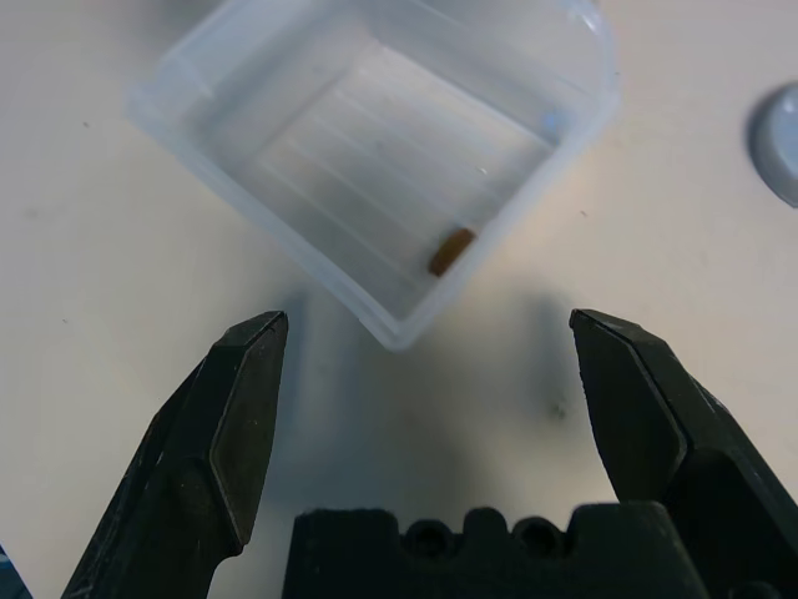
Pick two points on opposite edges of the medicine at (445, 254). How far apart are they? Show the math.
True size ≈ 2.0 cm
Endpoints: (431, 272), (468, 228)
Size in the image = √((468 − 431)² + (272 − 228)²) = 57 px
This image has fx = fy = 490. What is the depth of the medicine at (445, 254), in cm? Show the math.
Distance from the camera = focal length × true size ÷ size in the image = 490 × 2.0 ÷ 57 = 17.2 cm
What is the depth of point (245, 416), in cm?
9.5
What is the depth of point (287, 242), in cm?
17.4
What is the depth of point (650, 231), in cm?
15.5
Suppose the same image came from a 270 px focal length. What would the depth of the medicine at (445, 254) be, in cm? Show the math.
Distance from the camera = focal length × true size ÷ size in the image = 270 × 2.0 ÷ 57 = 9.5 cm
